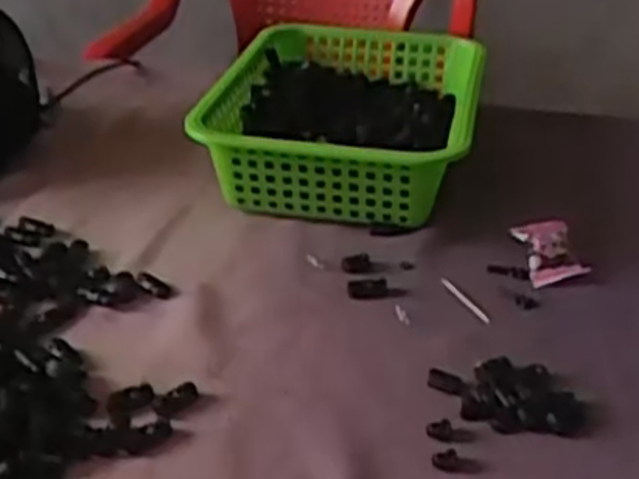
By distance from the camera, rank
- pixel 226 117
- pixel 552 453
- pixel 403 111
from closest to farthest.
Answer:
pixel 552 453 < pixel 226 117 < pixel 403 111

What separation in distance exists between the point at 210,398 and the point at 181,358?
0.042 metres

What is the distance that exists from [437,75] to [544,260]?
0.344 metres

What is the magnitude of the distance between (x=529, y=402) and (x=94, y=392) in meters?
0.260

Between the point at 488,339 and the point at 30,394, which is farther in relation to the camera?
the point at 488,339

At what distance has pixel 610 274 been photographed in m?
0.704

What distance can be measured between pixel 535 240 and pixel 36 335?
1.199 ft

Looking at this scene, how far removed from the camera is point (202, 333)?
2.036ft

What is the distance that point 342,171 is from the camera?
0.716 meters

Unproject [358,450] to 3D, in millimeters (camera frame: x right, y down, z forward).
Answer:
(22, 119, 528)

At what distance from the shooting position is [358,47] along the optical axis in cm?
96.0

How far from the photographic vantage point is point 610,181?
948 mm

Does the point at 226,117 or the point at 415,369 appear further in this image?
the point at 226,117

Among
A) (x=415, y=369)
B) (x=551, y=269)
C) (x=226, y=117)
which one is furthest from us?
(x=226, y=117)

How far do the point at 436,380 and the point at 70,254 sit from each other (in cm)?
29.0

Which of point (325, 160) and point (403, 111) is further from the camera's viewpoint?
point (403, 111)

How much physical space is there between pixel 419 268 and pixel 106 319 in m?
0.229

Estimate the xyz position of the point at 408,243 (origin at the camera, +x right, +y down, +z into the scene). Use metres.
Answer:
(0.068, 0.003, 0.726)

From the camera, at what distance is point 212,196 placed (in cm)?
75.2

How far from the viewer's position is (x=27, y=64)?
34.32 inches

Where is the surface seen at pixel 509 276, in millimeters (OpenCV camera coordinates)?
(142, 27, 704)

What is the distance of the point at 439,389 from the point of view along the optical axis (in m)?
0.577

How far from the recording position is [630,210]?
96.4 centimetres
